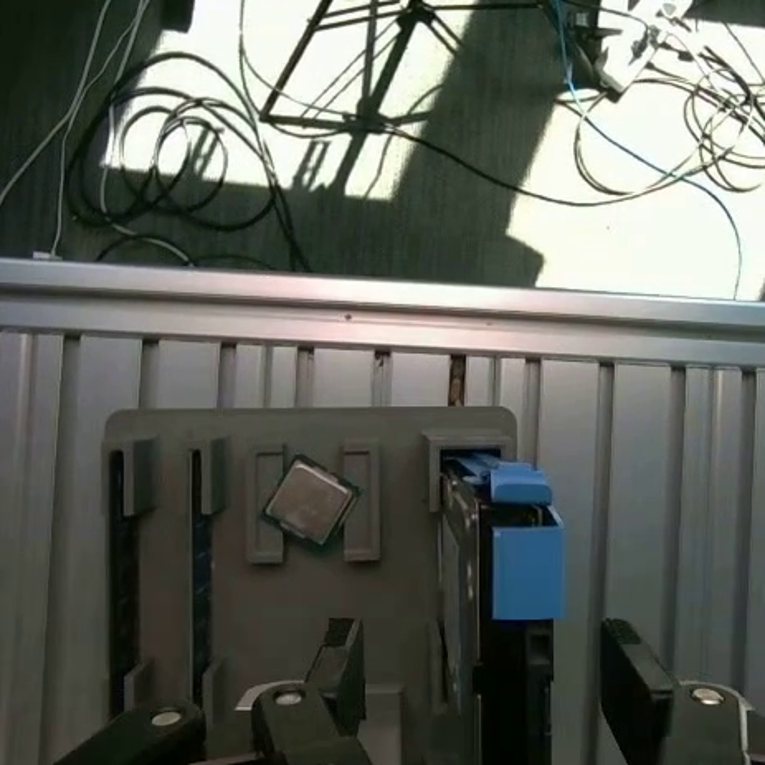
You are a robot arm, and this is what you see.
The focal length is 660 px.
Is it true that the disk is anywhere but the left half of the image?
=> yes
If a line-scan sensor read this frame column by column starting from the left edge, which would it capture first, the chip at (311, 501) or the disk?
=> the chip
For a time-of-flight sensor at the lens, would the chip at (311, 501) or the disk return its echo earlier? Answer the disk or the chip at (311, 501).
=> the disk
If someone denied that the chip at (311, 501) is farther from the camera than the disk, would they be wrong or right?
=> wrong
